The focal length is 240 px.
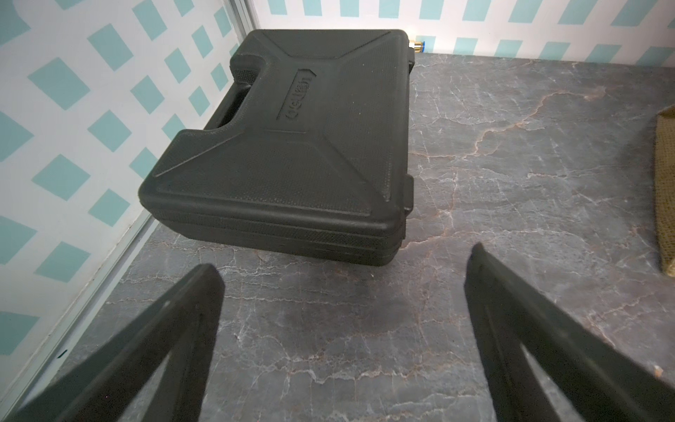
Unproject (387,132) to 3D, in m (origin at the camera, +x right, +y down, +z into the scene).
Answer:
(0.041, -0.055, 0.191)

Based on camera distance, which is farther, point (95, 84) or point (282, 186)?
point (95, 84)

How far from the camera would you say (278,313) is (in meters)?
0.188

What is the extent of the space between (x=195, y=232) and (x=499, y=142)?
344mm

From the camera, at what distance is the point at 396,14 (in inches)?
14.48

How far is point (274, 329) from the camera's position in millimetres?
183

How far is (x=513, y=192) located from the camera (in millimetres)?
241

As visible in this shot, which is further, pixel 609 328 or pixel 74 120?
pixel 74 120

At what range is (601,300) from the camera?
17.6 centimetres

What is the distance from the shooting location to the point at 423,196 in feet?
0.849

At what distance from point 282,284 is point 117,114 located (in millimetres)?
254

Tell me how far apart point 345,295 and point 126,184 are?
0.278m

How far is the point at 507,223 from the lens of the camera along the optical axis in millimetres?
223

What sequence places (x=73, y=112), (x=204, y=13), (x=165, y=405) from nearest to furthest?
1. (x=165, y=405)
2. (x=73, y=112)
3. (x=204, y=13)

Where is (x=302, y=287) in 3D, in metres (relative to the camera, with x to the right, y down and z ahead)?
(-0.028, 0.065, 0.199)

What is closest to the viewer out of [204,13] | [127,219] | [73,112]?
[73,112]

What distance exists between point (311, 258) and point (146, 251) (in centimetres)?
20.9

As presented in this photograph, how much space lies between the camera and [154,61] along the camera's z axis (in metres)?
0.285

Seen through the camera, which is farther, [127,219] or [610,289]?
[127,219]

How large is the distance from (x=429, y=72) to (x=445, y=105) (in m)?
0.072

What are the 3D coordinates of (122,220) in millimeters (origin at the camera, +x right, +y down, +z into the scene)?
(-248, 16, 274)

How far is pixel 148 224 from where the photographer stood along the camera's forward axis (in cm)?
30.1

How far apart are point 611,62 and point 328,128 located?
1.535 feet
